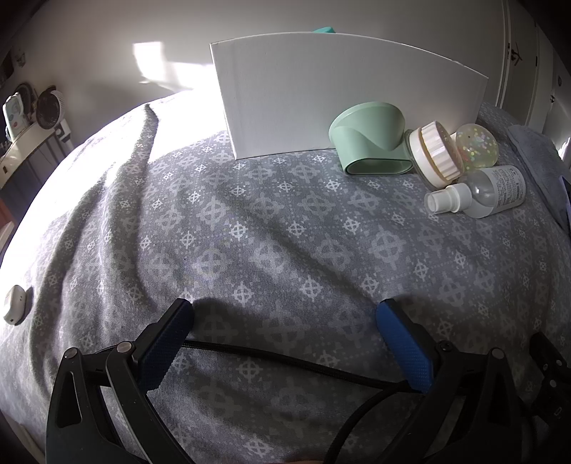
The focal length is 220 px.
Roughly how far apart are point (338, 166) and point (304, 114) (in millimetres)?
57

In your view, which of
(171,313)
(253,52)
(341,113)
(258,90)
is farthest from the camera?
(341,113)

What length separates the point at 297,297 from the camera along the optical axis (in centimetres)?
11.9

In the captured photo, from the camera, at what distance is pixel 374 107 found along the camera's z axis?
155 mm

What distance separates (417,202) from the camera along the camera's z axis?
160 mm

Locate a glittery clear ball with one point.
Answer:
(476,144)

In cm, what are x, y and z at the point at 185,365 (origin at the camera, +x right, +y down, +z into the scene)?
(-5.2, 6.8, 9.5)

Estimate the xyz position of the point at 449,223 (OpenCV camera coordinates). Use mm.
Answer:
(139, -12, 146)

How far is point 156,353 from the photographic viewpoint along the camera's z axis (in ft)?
0.222

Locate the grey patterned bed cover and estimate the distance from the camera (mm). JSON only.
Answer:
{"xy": [249, 232], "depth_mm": 147}

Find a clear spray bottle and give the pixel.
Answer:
(481, 192)

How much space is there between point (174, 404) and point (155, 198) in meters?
0.166

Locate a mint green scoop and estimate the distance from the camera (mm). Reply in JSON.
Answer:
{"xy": [371, 139], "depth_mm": 162}

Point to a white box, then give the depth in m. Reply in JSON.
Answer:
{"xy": [321, 96], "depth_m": 0.160}

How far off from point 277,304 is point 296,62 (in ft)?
0.576

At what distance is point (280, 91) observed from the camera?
15.4 centimetres

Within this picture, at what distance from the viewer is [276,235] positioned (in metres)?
0.145

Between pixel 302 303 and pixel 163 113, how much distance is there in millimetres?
432

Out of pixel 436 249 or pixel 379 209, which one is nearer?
pixel 436 249

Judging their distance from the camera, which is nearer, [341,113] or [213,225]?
[213,225]

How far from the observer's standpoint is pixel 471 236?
0.450 ft

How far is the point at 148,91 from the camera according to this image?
79.3cm
